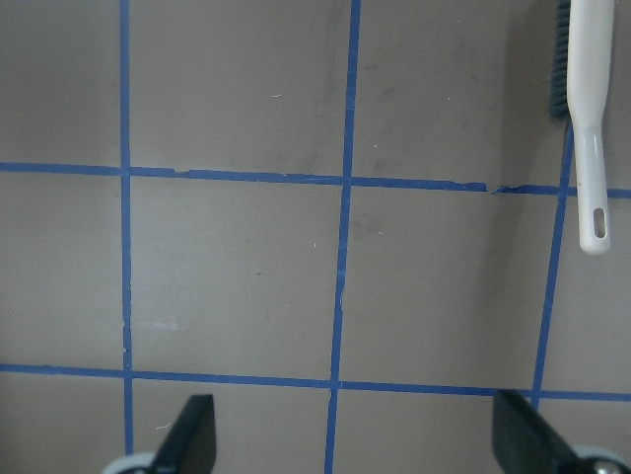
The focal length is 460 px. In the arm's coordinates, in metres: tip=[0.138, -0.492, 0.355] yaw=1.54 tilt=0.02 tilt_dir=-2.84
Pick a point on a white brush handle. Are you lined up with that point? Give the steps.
White brush handle: pixel (590, 15)
Going straight down, the gripper lands at: (332, 261)
Offset right in the picture ≈ 0.242 m
Offset up in the picture ≈ 0.233 m
Picture right, in the arm's axes = (cos(yaw), sin(yaw)) = (cos(1.54), sin(1.54)) = (0.031, 1.000)
Picture up, in the arm's axes = (-sin(yaw), cos(yaw)) = (-1.000, 0.031)
Move = offset right · picture right + offset up · picture up = 0.242 · (0.031, 1.000) + 0.233 · (-1.000, 0.031) = (-0.225, 0.249) m
New position = tip + move = (0.138, -0.492) + (-0.225, 0.249) = (-0.087, -0.243) m
Distance to move = √((-0.225)² + 0.249²) = 0.336 m
Lined up (within 0.02 m)? 0.336 ≥ 0.02, so no
